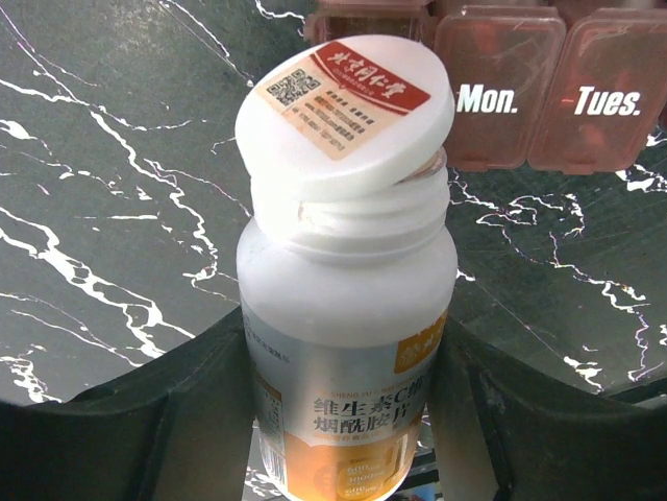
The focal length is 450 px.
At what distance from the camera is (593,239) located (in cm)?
16.4

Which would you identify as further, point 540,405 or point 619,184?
point 619,184

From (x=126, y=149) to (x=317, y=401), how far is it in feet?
0.347

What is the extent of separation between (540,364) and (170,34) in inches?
8.48

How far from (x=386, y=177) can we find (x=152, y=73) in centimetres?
9.4

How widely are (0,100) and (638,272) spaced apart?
0.234 m

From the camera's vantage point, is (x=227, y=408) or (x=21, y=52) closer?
(x=227, y=408)

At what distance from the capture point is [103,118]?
0.142 meters

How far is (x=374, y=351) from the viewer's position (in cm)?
8.9

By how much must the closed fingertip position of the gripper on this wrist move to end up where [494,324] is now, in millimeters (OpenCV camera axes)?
(71, 15, 54)

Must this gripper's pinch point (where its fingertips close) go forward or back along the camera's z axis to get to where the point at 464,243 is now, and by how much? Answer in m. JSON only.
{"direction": "forward", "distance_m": 0.021}

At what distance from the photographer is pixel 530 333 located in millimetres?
207

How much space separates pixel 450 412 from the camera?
0.100m

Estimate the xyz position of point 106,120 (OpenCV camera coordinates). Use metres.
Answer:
(-0.071, -0.040, 0.142)

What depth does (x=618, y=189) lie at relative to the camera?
0.148 metres

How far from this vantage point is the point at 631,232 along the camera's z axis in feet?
0.528

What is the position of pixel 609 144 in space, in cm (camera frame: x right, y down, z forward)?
(7.0, -2.7, 11.2)

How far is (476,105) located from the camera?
4.19 inches

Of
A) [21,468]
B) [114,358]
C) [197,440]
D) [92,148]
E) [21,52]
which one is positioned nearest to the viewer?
[21,468]

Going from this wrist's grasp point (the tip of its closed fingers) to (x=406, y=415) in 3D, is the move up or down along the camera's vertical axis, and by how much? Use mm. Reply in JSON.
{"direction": "down", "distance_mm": 21}

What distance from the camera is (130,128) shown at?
0.144 metres

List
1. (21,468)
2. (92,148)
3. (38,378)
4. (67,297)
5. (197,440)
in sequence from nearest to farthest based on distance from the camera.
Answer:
(21,468)
(197,440)
(92,148)
(67,297)
(38,378)

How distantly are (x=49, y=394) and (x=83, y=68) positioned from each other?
8.96 inches

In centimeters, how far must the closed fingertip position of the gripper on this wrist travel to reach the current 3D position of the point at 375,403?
5.3

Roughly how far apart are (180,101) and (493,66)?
0.089 meters

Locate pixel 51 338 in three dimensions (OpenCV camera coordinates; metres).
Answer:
(-0.145, 0.045, 0.234)

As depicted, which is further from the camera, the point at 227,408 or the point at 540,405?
the point at 227,408
